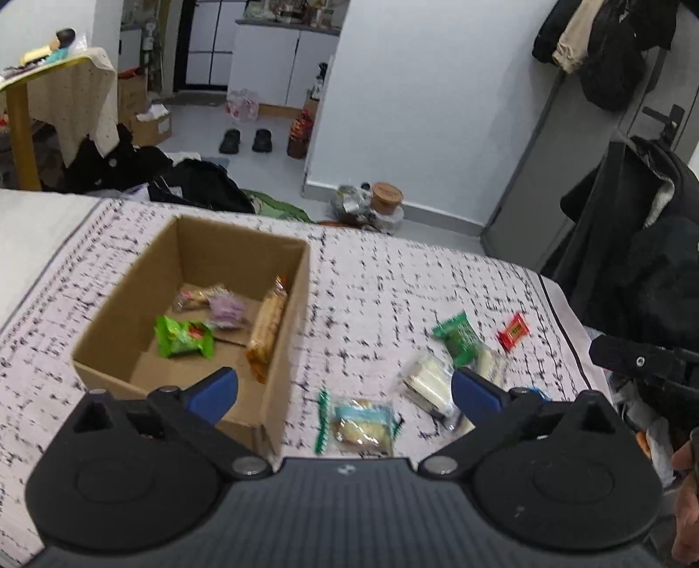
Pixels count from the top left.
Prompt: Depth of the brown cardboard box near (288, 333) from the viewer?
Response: 9.9 inches

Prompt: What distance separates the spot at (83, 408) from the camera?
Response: 2.6 inches

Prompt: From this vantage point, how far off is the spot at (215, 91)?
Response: 97.3 inches

